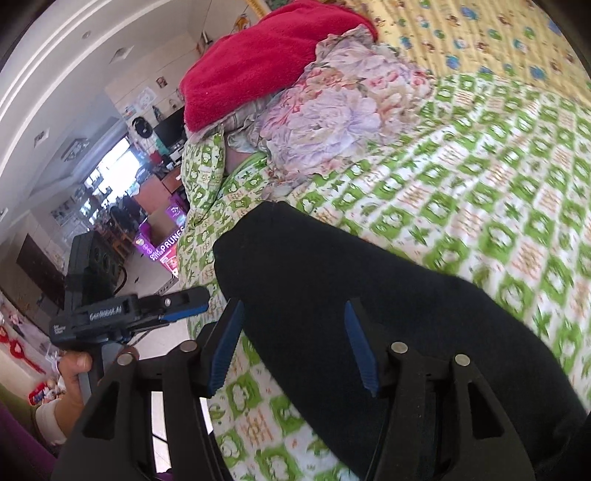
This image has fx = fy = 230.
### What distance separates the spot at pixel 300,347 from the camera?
0.174 metres

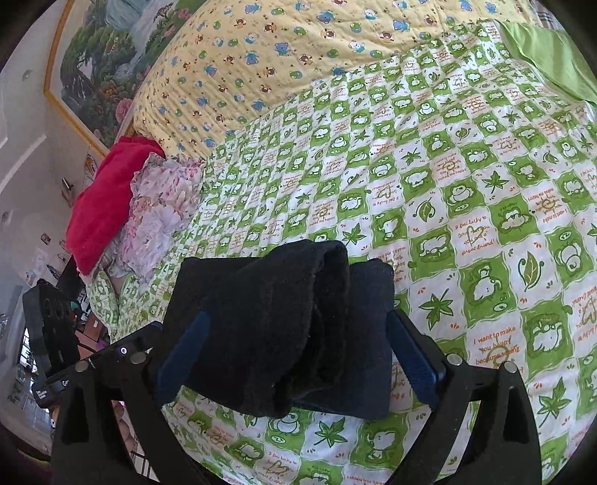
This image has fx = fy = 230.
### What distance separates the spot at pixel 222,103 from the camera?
0.536 metres

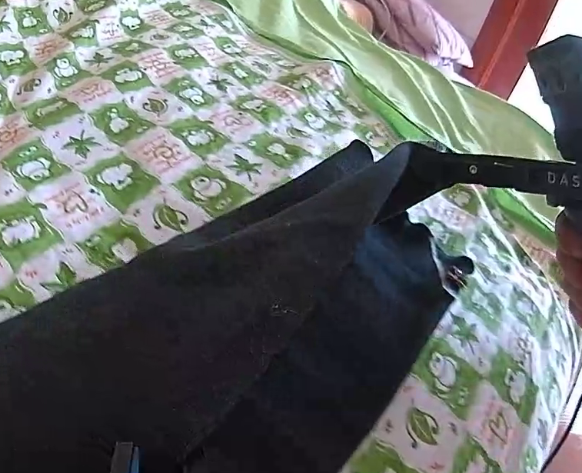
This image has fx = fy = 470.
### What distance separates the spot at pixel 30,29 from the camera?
0.397 metres

